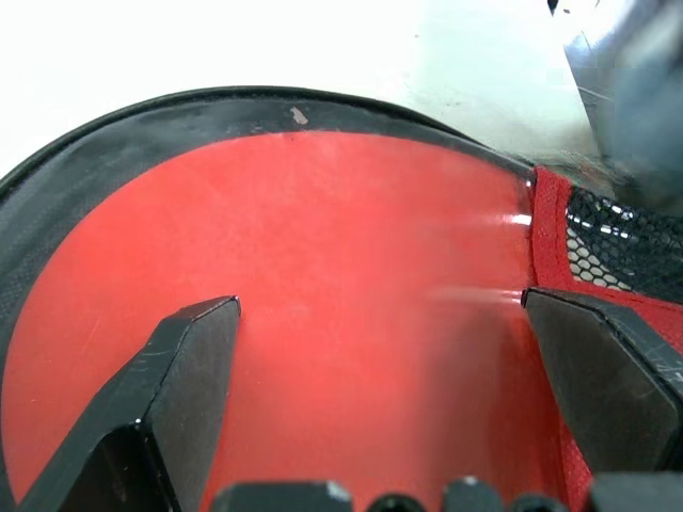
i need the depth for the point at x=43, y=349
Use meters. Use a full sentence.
The estimated depth of the point at x=43, y=349 from the camera is 0.094 metres.
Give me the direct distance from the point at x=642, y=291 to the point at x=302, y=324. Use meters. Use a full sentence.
The segment joining the point at x=642, y=291 and the point at x=302, y=324 has a length of 0.105 metres.
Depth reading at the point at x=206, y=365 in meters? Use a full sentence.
Relative to the camera, the point at x=206, y=365 sits at a depth of 0.082 metres.
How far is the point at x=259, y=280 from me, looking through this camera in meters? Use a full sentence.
As far as I can tell, the point at x=259, y=280 is 0.112 metres from the camera.
